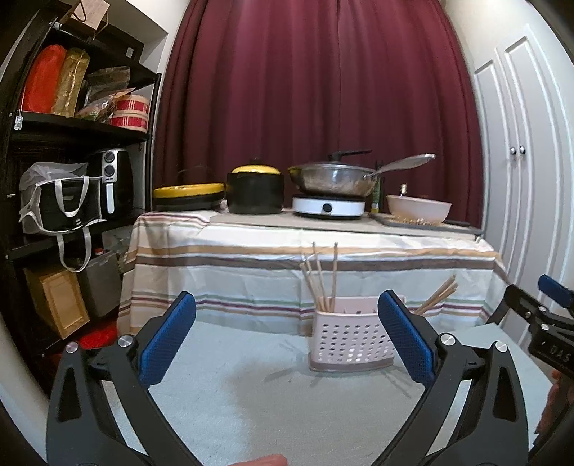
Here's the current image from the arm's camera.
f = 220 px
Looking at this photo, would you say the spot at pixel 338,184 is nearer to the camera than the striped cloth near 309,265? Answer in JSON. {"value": false}
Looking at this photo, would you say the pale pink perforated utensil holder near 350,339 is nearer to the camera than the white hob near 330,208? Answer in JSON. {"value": true}
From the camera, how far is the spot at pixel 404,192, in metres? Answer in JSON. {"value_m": 0.884}
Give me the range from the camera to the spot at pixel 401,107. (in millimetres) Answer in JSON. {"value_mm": 892}
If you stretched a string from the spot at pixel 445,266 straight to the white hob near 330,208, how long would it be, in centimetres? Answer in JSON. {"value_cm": 38.3}
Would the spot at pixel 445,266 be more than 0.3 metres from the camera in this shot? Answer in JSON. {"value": true}
